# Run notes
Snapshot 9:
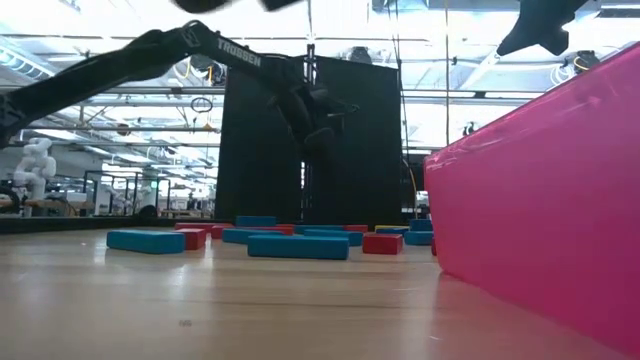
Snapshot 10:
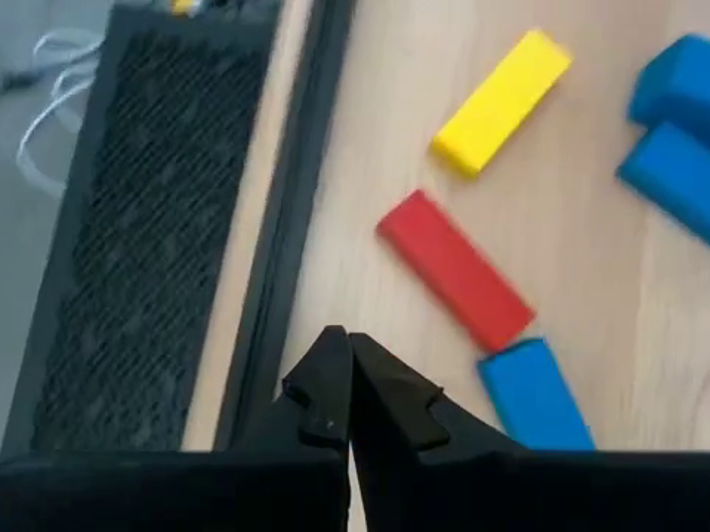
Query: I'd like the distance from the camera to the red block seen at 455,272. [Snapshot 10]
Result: roughly 206 millimeters
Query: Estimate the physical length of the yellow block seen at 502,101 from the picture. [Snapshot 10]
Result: roughly 78 millimeters
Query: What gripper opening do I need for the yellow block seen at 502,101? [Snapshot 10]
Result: roughly 26 millimeters
